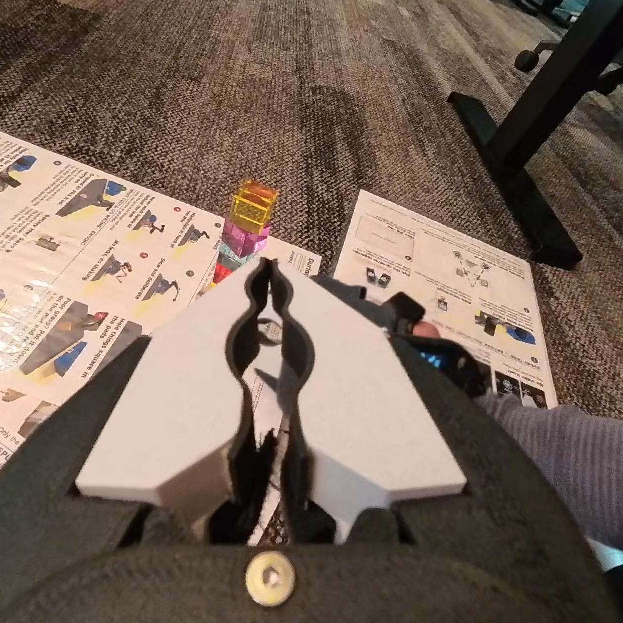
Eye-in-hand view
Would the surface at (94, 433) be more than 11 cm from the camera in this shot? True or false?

false

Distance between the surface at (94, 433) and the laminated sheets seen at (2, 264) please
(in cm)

37.9 cm

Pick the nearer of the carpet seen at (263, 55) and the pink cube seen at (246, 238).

the pink cube

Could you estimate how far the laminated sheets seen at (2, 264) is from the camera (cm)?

34.7 cm

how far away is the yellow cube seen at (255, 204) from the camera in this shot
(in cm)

26.6 cm

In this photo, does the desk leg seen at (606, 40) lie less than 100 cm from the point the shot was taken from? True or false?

true

